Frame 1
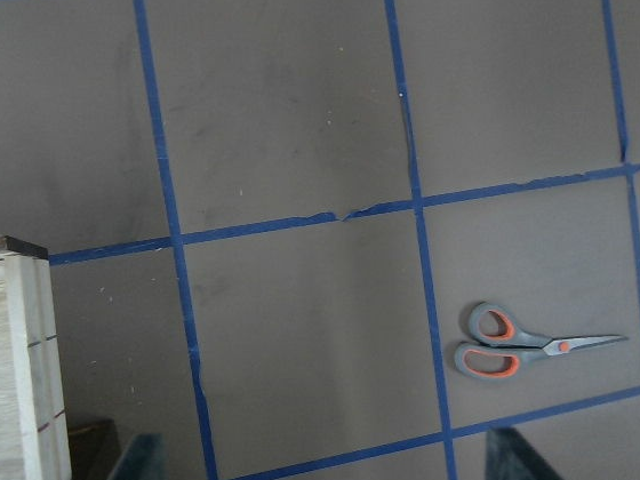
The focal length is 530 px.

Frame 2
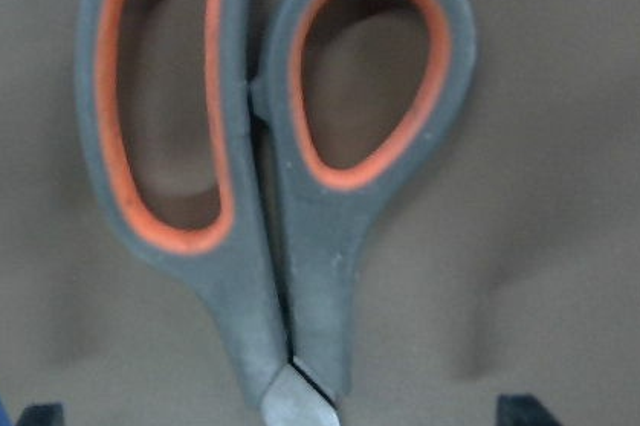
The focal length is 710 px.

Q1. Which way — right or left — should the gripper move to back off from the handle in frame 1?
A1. left

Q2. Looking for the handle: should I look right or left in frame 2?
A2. left

